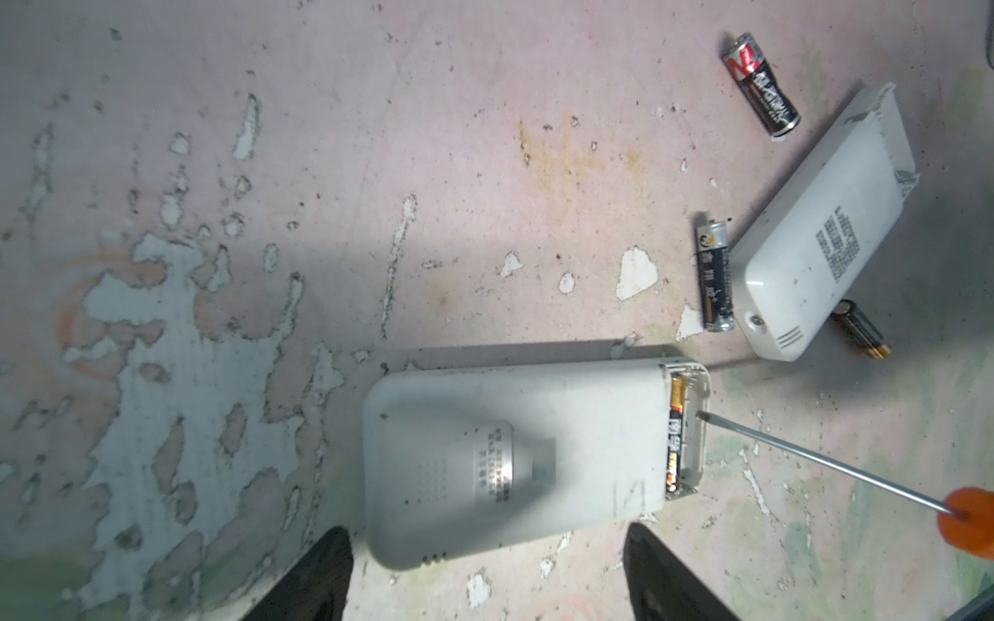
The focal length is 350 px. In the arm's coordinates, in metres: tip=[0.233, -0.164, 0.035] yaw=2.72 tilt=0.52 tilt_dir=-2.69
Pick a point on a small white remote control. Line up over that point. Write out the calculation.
Small white remote control: pixel (510, 457)
Spot straight below the gripper: (466, 517)
Offset right in the image ≈ 0.015 m
Offset up in the image ≈ 0.015 m
Image right, in the arm's axes = (cos(yaw), sin(yaw)) = (cos(2.72), sin(2.72)) = (-0.912, 0.409)
Image up, in the arm's axes = (-sin(yaw), cos(yaw)) = (-0.409, -0.912)
Move = offset right * image right + offset up * image up = 0.015 * (-0.912, 0.409) + 0.015 * (-0.409, -0.912) = (-0.020, -0.008) m
New position = tip + move = (0.233, -0.164) + (-0.020, -0.008) = (0.213, -0.172) m
Distance to move = sqrt((-0.020)^2 + (-0.008)^2) = 0.022 m
Already lined up (within 0.02 m)? 0.022 >= 0.02, so no
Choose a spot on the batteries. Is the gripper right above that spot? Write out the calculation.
Batteries: pixel (676, 440)
Spot straight below the gripper: (466, 517)
Offset right in the image ≈ 0.087 m
Offset up in the image ≈ 0.011 m
Image right, in the arm's axes = (cos(yaw), sin(yaw)) = (cos(2.72), sin(2.72)) = (-0.912, 0.409)
Image up, in the arm's axes = (-sin(yaw), cos(yaw)) = (-0.409, -0.912)
Move = offset right * image right + offset up * image up = 0.087 * (-0.912, 0.409) + 0.011 * (-0.409, -0.912) = (-0.084, 0.026) m
New position = tip + move = (0.233, -0.164) + (-0.084, 0.026) = (0.149, -0.138) m
Distance to move = sqrt((-0.084)^2 + 0.026^2) = 0.088 m
Lined up (within 0.02 m)? 0.088 >= 0.02, so no
